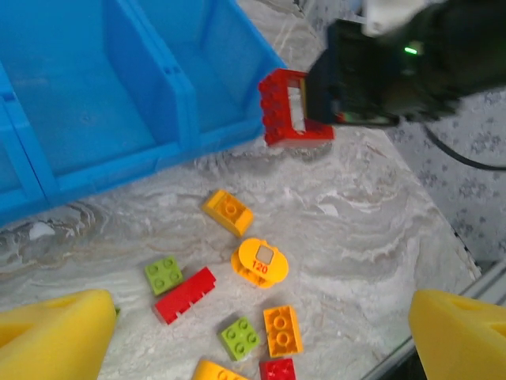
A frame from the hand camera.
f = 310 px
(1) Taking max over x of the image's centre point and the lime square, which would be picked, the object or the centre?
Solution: The centre.
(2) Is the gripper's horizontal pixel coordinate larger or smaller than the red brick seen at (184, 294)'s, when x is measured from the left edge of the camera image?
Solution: Larger.
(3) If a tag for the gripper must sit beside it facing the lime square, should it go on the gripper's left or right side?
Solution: Left.
